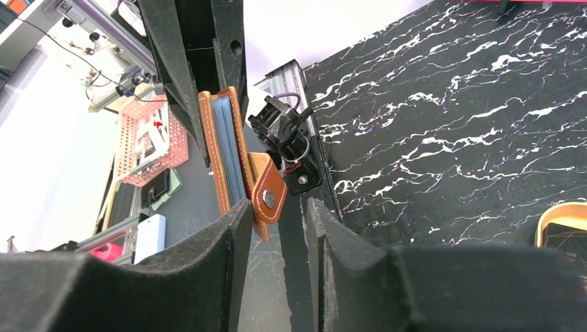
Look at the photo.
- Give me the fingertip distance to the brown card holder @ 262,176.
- 0.025 m
